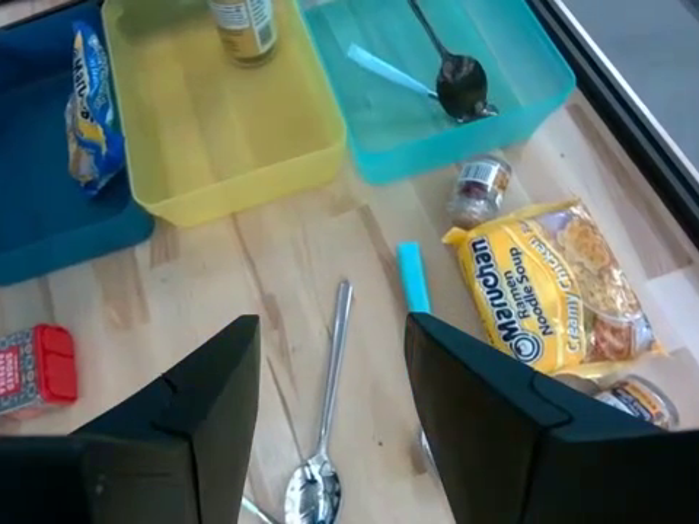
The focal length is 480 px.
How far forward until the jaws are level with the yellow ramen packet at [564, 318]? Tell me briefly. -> 8.1 inches ahead.
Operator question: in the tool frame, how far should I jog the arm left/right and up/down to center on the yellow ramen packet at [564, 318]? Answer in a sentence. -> Move 7.1 inches right and 4.1 inches down.
